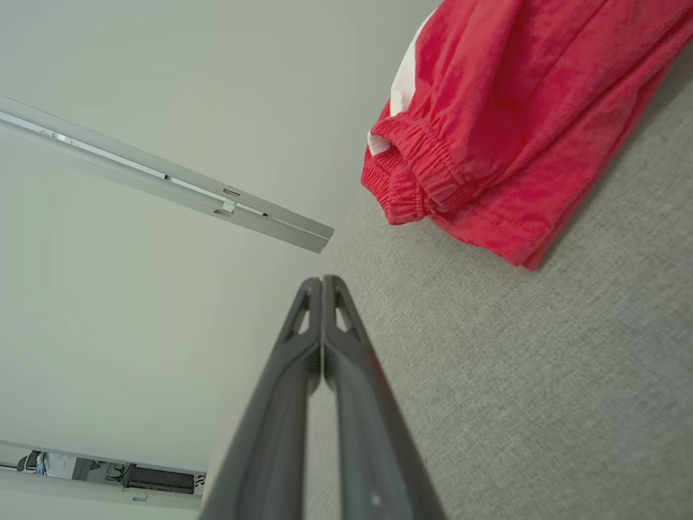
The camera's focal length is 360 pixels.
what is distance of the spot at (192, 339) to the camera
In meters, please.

around 0.927 metres

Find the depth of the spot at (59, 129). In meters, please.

around 0.606 metres

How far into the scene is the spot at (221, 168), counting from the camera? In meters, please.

around 0.715 metres

